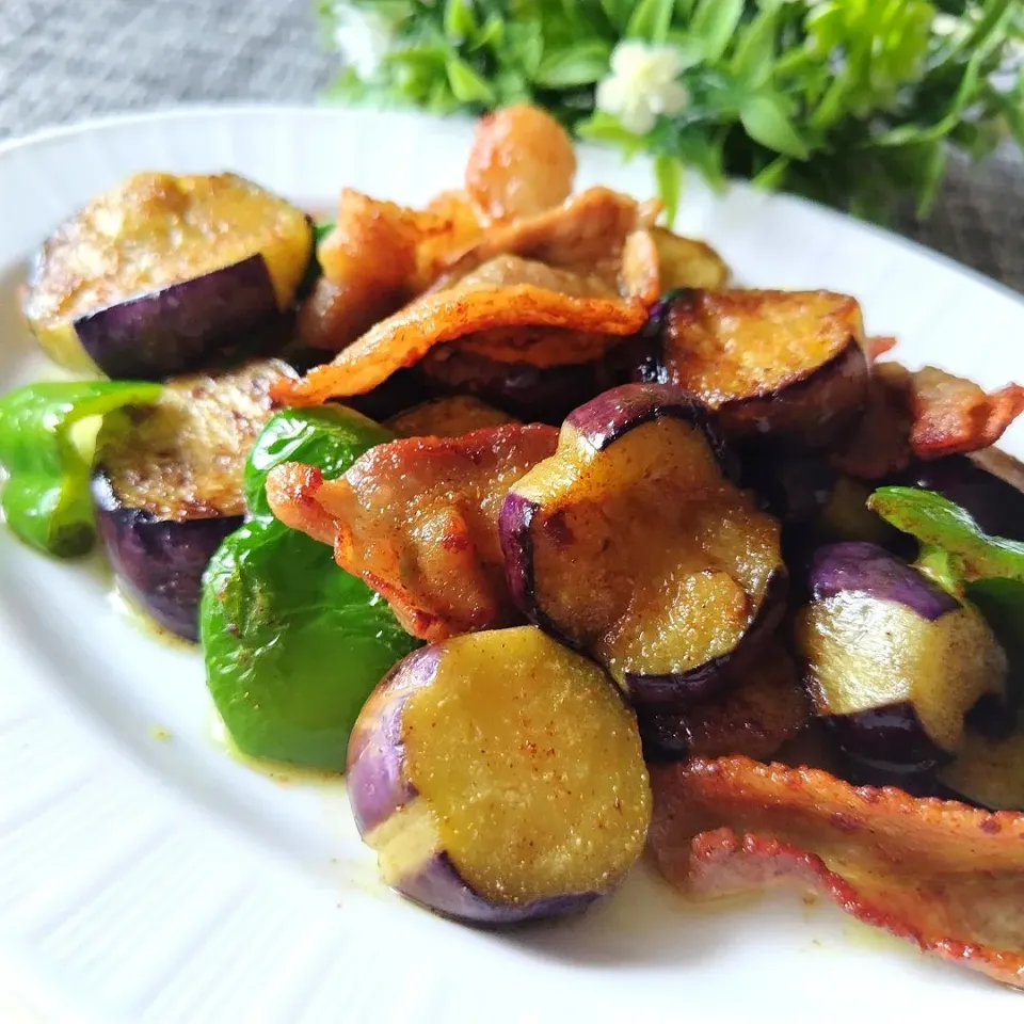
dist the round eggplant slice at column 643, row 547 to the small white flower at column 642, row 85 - 0.14 metres
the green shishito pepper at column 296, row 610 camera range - 0.23 metres
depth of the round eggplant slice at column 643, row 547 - 0.22 metres
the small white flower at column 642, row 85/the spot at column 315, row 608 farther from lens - the small white flower at column 642, row 85
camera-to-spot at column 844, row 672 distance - 0.22 metres
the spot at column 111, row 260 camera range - 0.27 metres
